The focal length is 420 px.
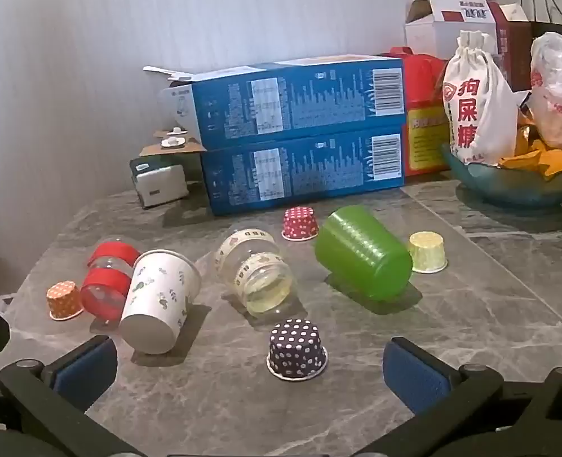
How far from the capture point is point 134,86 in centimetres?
76.9

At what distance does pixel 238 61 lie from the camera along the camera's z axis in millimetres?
791

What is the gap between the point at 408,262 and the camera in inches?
14.85

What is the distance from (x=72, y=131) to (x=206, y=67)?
0.992ft

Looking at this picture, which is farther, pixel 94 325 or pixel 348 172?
pixel 348 172

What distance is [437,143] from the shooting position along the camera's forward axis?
67.0 cm

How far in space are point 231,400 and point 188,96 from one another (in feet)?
1.341

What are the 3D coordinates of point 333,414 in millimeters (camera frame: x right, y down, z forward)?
(39, 131, 277)

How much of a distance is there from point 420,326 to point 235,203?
36.3 cm

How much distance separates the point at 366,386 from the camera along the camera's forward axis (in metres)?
0.298

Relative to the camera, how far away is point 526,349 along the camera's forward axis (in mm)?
298

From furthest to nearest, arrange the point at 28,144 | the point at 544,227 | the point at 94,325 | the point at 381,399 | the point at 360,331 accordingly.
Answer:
1. the point at 28,144
2. the point at 544,227
3. the point at 94,325
4. the point at 360,331
5. the point at 381,399

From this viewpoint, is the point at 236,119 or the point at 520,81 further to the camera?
the point at 520,81

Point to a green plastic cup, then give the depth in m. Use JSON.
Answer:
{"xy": [363, 254], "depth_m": 0.367}

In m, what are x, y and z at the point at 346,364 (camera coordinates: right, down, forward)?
(0.053, 0.108, 0.322)

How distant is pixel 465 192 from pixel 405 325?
1.084ft

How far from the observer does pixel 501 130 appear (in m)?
0.503

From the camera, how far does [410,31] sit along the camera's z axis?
0.806 meters

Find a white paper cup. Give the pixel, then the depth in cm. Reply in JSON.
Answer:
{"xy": [160, 302], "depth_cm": 34.8}
